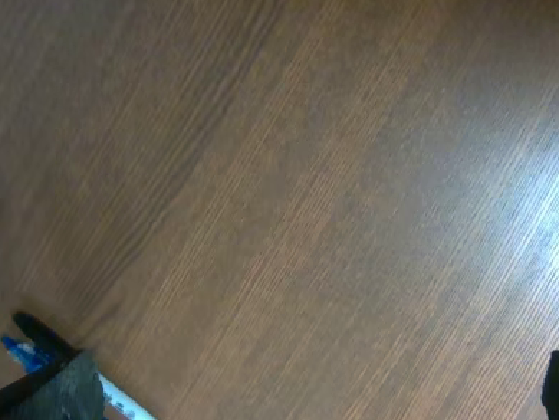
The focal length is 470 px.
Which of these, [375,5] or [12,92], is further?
[12,92]

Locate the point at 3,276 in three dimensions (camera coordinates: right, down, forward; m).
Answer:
(-0.198, 0.048, 0.358)

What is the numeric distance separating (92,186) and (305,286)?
0.167 m

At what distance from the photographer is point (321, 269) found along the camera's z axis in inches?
12.94

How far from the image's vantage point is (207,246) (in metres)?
0.338

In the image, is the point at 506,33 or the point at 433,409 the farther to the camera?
the point at 433,409

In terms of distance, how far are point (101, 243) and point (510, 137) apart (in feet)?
0.979

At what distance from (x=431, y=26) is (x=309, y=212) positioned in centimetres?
15.3

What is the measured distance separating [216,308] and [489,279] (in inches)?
7.64

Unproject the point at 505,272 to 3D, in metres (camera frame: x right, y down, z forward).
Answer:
(0.158, 0.044, 0.313)

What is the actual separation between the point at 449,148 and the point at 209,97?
0.171m

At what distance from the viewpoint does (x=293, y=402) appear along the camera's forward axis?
33.6cm

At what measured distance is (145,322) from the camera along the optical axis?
0.346 meters

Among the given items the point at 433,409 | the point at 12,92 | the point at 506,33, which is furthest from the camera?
the point at 12,92

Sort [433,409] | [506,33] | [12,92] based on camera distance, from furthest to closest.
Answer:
1. [12,92]
2. [433,409]
3. [506,33]

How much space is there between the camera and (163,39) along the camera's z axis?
33.3 centimetres

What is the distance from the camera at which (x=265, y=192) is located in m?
0.330

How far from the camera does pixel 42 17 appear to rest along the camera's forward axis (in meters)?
0.344

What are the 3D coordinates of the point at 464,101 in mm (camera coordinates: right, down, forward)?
(128, -75, 309)

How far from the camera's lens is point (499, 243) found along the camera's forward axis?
1.024 feet

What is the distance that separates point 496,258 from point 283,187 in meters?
0.157

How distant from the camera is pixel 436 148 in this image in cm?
31.4

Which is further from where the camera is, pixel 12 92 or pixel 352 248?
pixel 12 92
